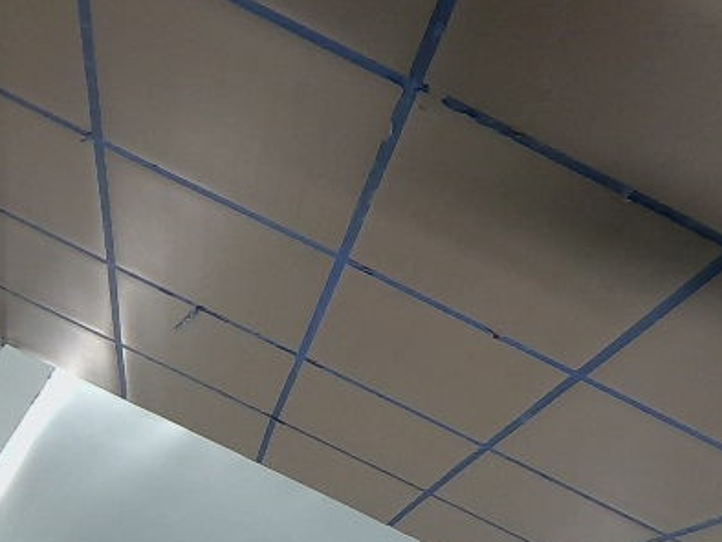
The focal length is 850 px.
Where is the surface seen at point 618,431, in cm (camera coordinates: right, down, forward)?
(25.2, 15.7, 82.2)

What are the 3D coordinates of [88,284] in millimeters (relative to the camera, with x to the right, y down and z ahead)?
(-334, 17, 1055)

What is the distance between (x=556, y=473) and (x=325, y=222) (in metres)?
0.44

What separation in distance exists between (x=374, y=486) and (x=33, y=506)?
133.9cm

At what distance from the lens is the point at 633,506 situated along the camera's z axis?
0.95m

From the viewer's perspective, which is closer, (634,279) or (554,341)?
(634,279)

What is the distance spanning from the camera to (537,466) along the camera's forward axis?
0.96m

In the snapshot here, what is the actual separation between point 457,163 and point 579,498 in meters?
0.56

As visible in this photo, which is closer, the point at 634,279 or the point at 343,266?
the point at 634,279

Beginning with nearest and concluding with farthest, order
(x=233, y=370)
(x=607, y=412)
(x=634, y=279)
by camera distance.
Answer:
(x=634, y=279), (x=607, y=412), (x=233, y=370)

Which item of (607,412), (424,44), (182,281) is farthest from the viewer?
(182,281)

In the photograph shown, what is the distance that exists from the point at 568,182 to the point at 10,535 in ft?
6.77

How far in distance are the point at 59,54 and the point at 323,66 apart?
241 millimetres

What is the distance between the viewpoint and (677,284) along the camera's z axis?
2.009 ft

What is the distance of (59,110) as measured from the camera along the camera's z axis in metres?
0.76

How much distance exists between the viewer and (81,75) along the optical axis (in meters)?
0.70

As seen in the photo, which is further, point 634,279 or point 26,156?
point 26,156

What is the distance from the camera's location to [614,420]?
0.81m

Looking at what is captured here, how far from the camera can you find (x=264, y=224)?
0.77 metres

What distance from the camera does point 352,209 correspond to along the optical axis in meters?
0.70

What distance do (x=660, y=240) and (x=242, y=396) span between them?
0.71m

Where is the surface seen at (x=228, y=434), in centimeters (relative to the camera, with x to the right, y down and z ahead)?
(-20.8, 25.7, 133.0)

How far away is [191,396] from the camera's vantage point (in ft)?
4.07
